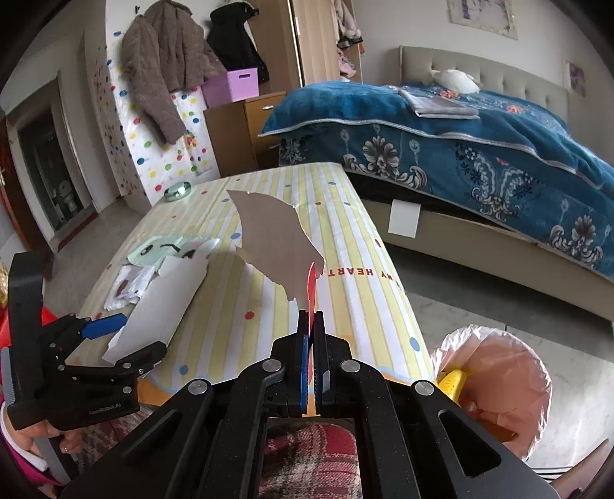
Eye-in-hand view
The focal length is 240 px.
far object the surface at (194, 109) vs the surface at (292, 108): surface at (194, 109)
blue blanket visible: True
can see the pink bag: True
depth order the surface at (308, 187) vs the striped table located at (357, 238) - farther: surface at (308, 187)
